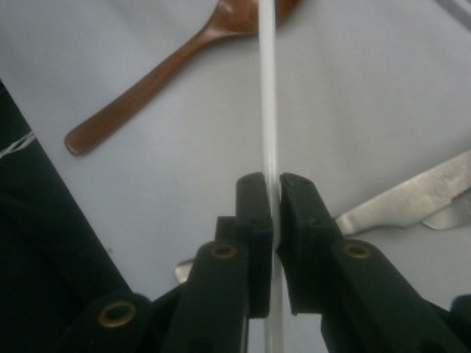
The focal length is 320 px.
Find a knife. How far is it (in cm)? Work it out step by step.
Position in the image: (401, 206)
Edges: (444, 162), (460, 193)
Size in the image = sqrt((460 - 444)^2 + (193 - 162)^2) = 35 px
Actual size ≈ 1.7 cm
Depth = focal length * actual size / size in the image = 320 * 1.7 / 35 = 15.5 cm
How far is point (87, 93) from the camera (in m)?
0.204
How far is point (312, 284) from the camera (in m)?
0.074
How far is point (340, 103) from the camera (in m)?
0.182
